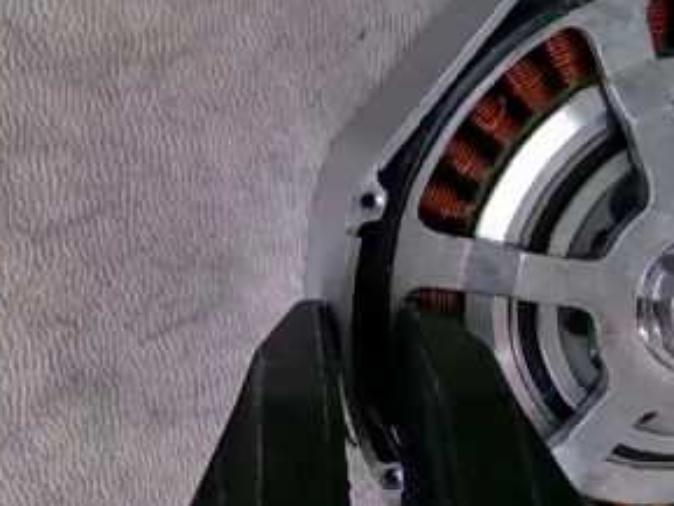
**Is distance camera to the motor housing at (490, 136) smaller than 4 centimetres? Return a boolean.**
false

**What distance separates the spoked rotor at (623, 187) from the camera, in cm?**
10.2 centimetres

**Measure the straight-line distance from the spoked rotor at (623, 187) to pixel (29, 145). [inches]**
2.7 inches

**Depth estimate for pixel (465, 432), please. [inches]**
3.0 inches

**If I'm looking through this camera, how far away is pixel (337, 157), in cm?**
10.4 centimetres

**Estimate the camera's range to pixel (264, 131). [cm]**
12.1 centimetres

